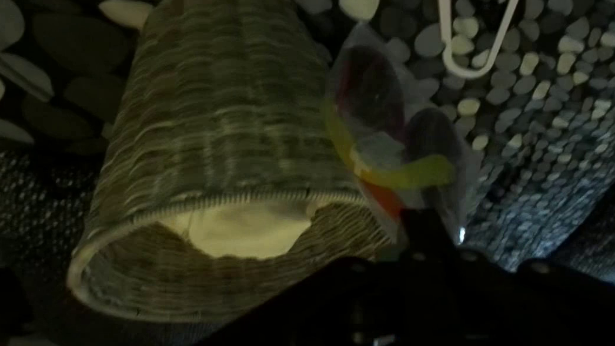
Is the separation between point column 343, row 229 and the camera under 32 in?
yes
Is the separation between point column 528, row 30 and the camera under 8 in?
no
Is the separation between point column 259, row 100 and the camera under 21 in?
yes
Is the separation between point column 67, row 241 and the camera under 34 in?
yes
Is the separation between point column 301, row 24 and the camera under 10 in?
no
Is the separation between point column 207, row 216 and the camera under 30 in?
yes
